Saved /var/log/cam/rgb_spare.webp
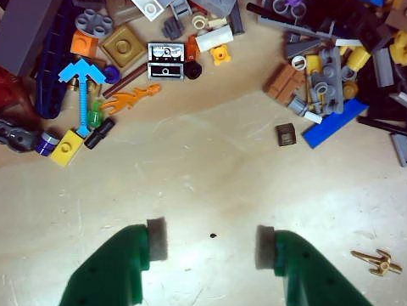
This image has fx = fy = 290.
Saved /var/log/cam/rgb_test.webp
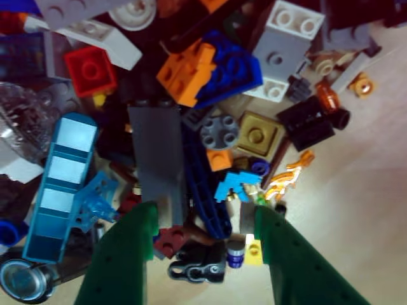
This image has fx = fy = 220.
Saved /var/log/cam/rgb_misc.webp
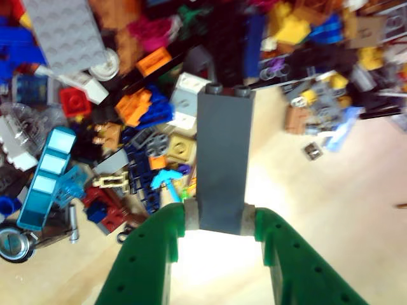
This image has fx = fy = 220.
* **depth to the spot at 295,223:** 10 inches
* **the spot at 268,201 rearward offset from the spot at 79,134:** 2 inches
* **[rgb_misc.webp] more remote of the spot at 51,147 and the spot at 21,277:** the spot at 21,277
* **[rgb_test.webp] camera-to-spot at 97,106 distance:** 5 inches
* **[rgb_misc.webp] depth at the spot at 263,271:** 10 inches
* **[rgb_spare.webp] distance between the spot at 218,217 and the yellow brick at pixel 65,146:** 4 inches
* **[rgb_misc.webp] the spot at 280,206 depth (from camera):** 10 inches
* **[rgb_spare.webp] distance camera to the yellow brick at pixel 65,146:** 7 inches
